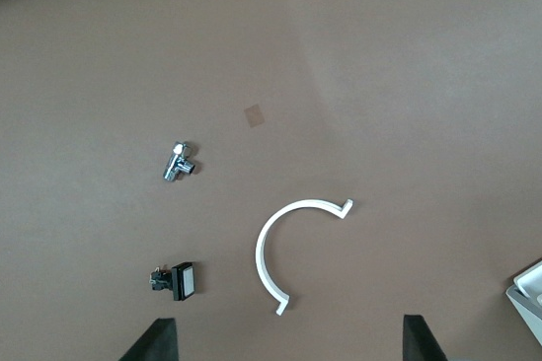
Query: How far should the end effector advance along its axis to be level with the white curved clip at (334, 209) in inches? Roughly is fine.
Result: In the gripper's forward direction, the gap from the tips to the white curved clip at (334, 209) measures 15 inches.
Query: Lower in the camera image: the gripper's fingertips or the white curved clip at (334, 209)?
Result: In the camera image, the gripper's fingertips appear lower than the white curved clip at (334, 209).
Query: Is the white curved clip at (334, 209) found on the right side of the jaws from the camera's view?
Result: yep
